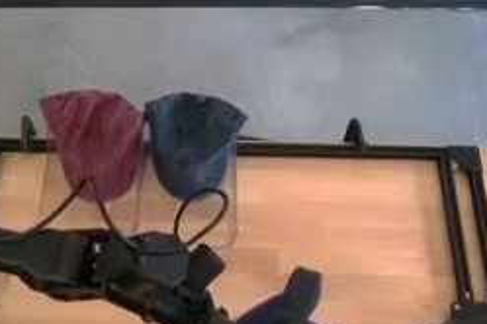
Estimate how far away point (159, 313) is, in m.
0.74
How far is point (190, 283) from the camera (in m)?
0.74
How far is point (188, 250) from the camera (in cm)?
79.5
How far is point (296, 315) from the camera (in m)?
0.69
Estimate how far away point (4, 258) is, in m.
0.68
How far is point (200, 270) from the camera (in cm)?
74.0
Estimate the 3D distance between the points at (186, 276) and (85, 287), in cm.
12.4
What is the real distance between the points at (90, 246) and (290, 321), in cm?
24.1
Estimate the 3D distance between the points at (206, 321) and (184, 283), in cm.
7.0
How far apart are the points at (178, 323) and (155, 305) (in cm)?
3.8
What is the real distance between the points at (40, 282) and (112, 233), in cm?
9.6
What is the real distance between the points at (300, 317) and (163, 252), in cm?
16.8
